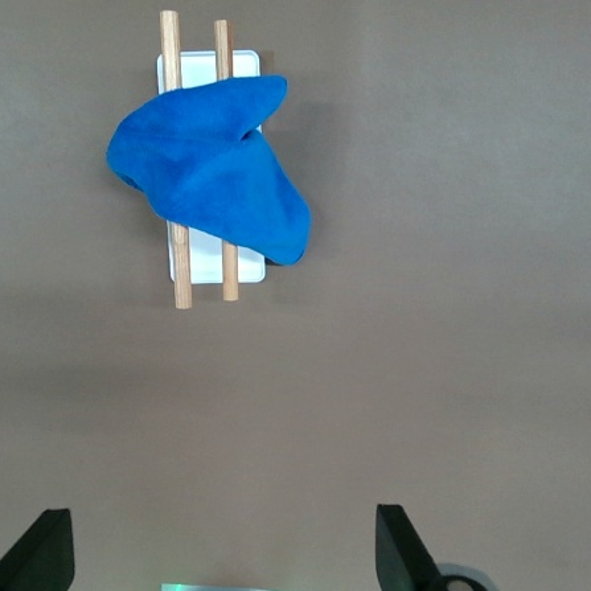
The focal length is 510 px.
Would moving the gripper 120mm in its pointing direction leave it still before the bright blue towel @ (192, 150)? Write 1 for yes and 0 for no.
1
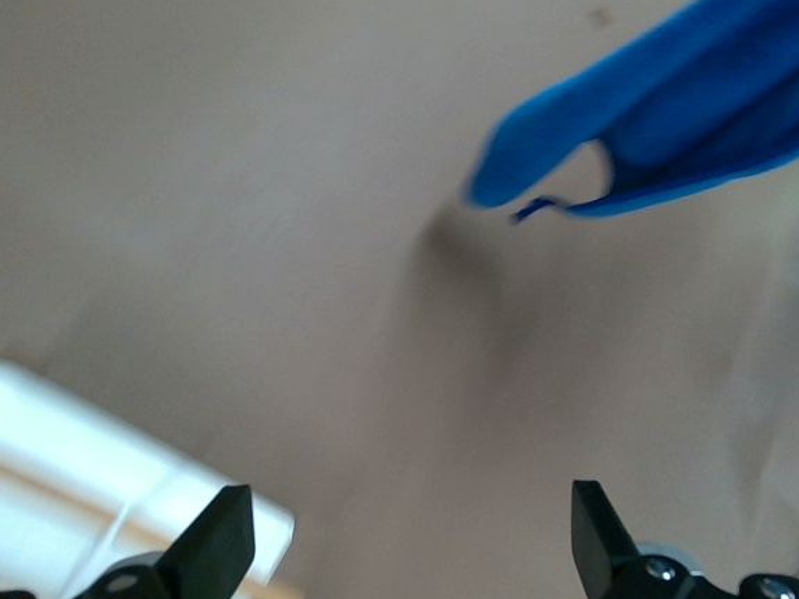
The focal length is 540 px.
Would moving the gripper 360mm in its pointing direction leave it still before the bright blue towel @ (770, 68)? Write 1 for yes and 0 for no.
0
